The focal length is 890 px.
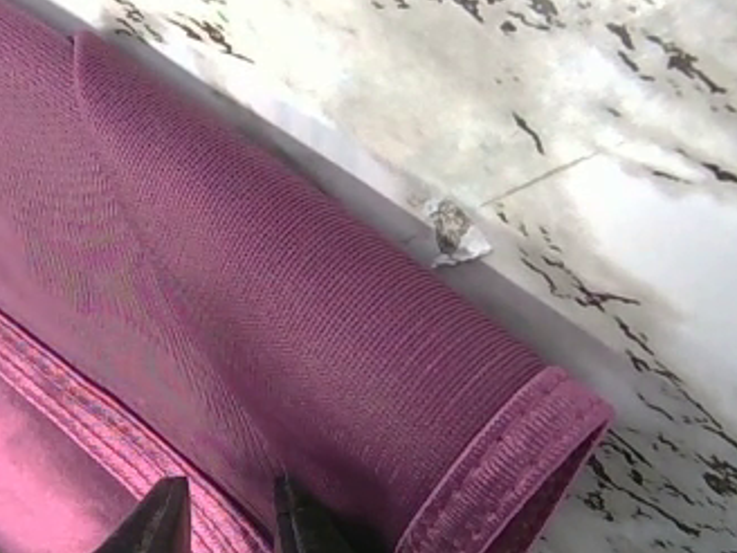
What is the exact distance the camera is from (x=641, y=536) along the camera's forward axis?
0.364 feet

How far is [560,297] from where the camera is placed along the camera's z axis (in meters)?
0.10

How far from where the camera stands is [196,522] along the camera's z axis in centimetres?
15.3

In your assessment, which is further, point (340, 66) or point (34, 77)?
point (34, 77)

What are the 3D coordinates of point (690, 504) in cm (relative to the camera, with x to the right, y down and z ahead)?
(3.7, 2.7, 10.5)

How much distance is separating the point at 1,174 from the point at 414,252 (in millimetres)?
73

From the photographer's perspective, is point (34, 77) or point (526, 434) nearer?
point (526, 434)

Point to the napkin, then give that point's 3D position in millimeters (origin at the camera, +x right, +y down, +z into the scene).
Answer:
(104,178), at (-38, -14, 126)

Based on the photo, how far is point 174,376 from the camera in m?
0.14

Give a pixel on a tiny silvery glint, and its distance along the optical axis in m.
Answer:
(455, 230), 0.106 m

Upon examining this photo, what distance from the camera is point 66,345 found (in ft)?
0.52

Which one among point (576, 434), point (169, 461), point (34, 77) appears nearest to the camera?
point (576, 434)

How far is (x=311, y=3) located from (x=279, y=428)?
0.06 metres

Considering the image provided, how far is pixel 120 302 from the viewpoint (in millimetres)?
138

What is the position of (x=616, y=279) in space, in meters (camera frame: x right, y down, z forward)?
(0.026, 0.001, 0.097)

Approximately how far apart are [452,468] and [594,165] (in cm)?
3.7

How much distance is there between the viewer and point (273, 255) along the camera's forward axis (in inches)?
4.43

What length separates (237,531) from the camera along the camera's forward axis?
0.15 m

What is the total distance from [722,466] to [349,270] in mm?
48
